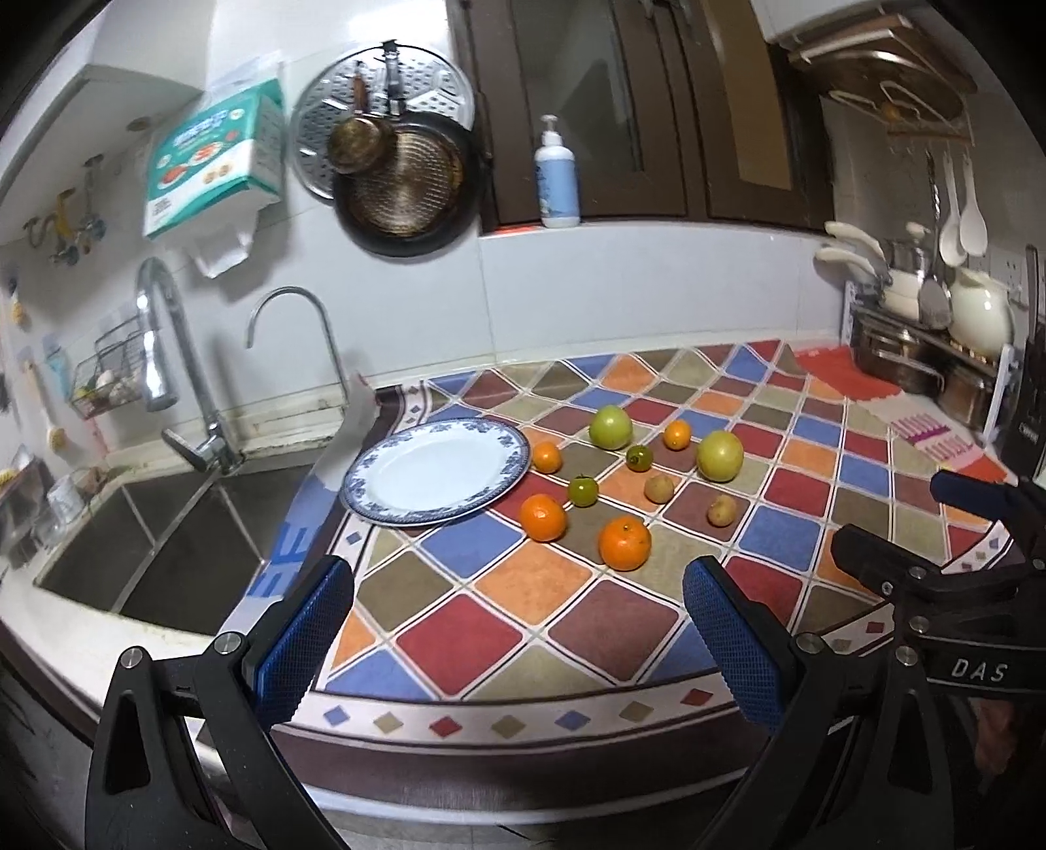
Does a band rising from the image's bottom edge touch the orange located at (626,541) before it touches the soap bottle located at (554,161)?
Yes.
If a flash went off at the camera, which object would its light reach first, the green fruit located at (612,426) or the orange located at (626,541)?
The orange.
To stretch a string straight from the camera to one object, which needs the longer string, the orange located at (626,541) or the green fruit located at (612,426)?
The green fruit.
